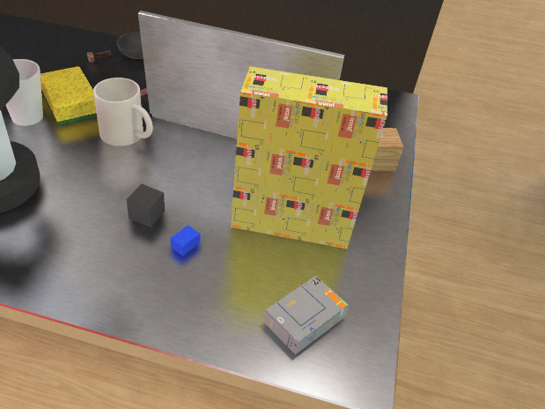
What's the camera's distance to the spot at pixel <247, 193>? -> 71.7 cm
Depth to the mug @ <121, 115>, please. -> 83.0 cm
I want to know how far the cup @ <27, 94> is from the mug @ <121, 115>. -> 15.8 cm
